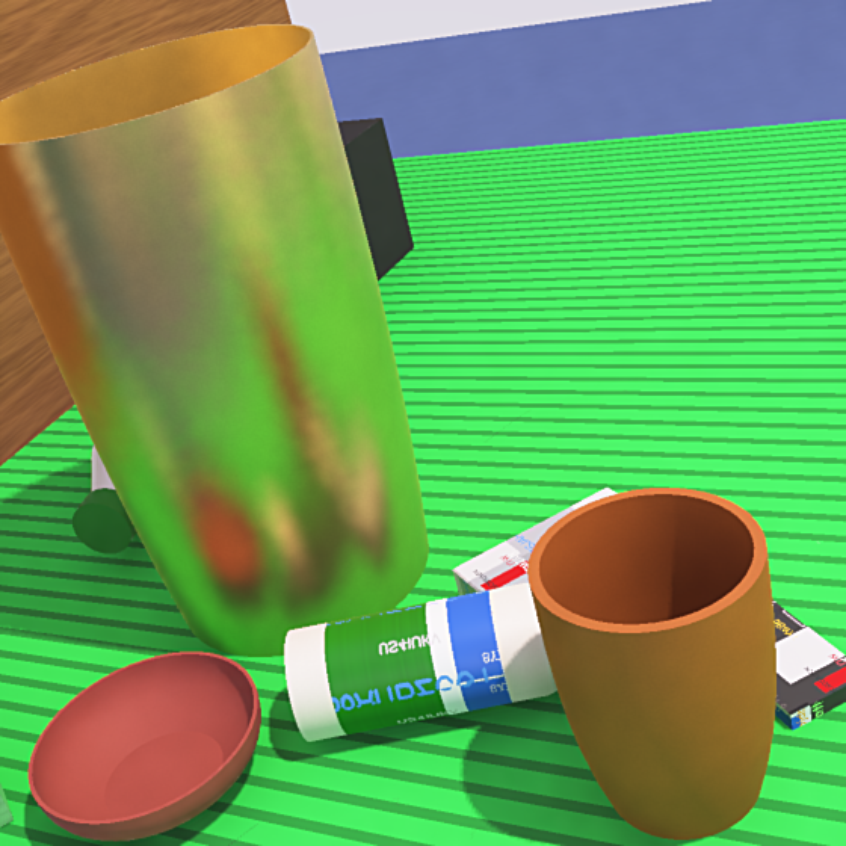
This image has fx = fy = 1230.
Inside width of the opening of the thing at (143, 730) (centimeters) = 8.5
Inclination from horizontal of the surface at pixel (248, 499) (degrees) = 87
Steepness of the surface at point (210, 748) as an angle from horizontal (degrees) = 1
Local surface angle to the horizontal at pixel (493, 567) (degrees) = 0
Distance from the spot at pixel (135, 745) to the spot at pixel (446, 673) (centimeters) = 13.6
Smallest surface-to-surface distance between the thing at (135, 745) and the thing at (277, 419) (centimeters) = 2.3
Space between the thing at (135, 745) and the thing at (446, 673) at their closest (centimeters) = 1.4
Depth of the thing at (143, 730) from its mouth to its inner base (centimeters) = 2.3
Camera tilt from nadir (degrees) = 62
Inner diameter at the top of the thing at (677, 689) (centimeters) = 6.4
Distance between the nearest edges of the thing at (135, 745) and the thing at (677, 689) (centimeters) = 11.9
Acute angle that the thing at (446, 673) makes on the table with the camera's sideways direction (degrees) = 2
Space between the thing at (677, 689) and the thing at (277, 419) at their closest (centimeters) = 11.7
